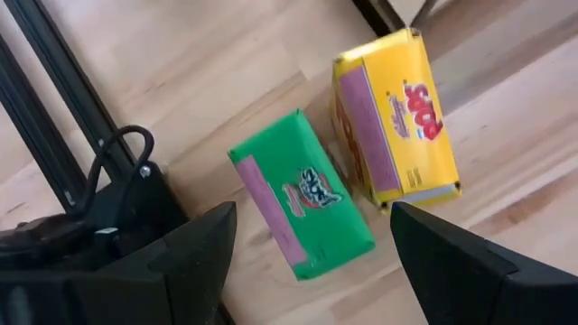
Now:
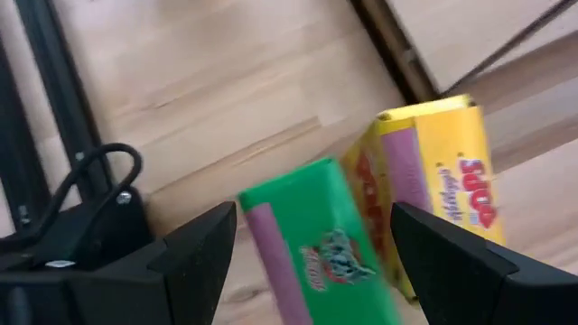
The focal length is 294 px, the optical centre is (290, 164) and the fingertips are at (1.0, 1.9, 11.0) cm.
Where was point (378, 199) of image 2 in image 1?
[353, 134]
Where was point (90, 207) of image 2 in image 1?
[119, 183]
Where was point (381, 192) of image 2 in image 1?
[352, 128]
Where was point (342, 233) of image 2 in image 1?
[311, 169]
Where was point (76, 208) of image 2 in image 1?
[108, 187]
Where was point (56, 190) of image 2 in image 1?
[88, 174]
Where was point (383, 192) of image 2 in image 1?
[353, 127]
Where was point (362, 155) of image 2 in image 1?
[337, 99]
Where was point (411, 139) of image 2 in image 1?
[363, 75]
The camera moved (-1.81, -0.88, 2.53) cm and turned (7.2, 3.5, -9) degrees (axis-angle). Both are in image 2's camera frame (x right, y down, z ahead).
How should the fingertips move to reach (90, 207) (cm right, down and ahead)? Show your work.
In image 1: (119, 183)
Lens distortion: small
Without the rotation = (119, 183) rotated by (-7.2, -3.5, 9) degrees = (88, 192)
Shift in y = 192 − 207 = -15 px
Pixels from centre = 192 − 164 = 28 px
Depth = (focal length × move down − pixels from centre × move ahead) ÷ shift = (294 × (-0.88) − 28 × 2.53) ÷ (-15) = (-258.72 − 70.84) ÷ (-15) = -329.56 ÷ (-15) = 22.0 cm
Right of the camera ≈ -15.2 cm
Down from the camera ≈ 3.2 cm
From the fingertips = (right, down, depth) − fingertips = (-15.2, 3.2, 22.0) − (1.0, 1.9, 11.0) = (-16.2, 1.3, 11.0) cm
Is that point where the fingertips would close? no
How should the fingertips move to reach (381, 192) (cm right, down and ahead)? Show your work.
In image 1: (352, 128)
Lens distortion: small
Without the rotation = (352, 128) rotated by (-7.2, -3.5, 9) degrees = (335, 174)
Shift in x = 335 − 381 = -46 px
Pixels from centre = 335 − 290 = 45 px
Depth = (focal length × move right − pixels from centre × move ahead) ÷ shift = (294 × (-1.81) − 45 × 2.53) ÷ (-46) = (-532.14 − 113.85) ÷ (-46) = -645.99 ÷ (-46) = 14.0 cm
Right of the camera = (x − centre x) × depth ÷ focal length = (381 − 290) × 14.0 ÷ 294 = 4.3 cm
Down from the camera = (y − centre y) × depth ÷ focal length = (192 − 164) × 14.0 ÷ 294 = 1.3 cm
From the fingertips = (right, down, depth) − fingertips = (4.3, 1.3, 14.0) − (1.0, 1.9, 11.0) = (3.3, -0.6, 3.0) cm
Is that point where the fingertips would close? no
